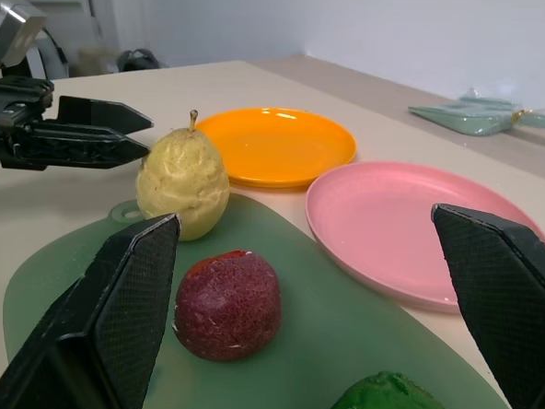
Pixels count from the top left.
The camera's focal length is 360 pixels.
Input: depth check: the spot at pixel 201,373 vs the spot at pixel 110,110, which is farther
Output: spot at pixel 110,110
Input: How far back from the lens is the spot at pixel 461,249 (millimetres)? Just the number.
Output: 86
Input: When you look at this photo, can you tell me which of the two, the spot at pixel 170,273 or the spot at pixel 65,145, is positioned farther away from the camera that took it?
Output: spot at pixel 65,145
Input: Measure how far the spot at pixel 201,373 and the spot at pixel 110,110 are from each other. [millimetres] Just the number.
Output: 225
